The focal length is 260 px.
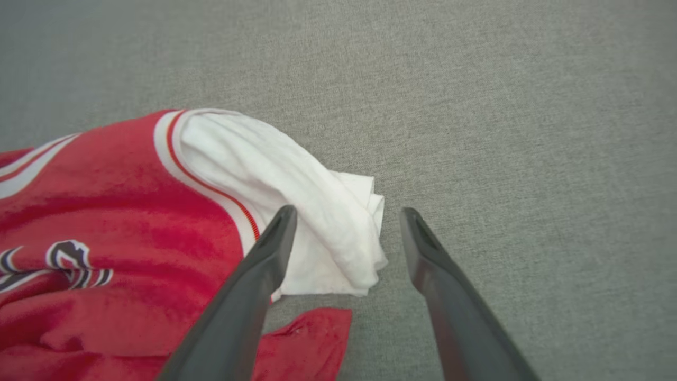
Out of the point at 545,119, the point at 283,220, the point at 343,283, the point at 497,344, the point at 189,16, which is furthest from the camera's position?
the point at 189,16

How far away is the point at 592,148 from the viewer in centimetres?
13.9

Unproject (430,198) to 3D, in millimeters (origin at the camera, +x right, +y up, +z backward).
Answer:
(50, -5, -140)

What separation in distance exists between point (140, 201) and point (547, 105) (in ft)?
0.767

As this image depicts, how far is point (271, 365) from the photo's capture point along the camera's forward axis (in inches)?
4.57

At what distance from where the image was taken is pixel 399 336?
12.4cm

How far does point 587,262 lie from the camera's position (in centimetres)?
12.1

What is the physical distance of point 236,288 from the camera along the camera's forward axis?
6.9cm

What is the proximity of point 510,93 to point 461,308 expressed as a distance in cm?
14.5

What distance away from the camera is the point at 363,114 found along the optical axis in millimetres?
160

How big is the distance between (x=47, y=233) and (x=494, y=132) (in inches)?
10.20

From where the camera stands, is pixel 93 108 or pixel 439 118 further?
pixel 93 108

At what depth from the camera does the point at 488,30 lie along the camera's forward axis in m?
0.172

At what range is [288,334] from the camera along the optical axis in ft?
0.416

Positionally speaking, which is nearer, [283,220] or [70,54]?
[283,220]

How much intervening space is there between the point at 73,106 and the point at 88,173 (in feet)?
0.402

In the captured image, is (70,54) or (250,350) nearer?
(250,350)

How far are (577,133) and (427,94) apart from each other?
0.284 ft

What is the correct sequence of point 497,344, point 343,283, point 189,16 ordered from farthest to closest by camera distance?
point 189,16 → point 343,283 → point 497,344

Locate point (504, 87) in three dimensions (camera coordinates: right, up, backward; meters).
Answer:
(0.102, 0.062, -0.156)

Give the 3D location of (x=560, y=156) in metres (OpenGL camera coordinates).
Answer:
(0.122, 0.018, -0.139)

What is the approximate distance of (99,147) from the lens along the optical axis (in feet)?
0.411

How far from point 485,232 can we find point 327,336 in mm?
94
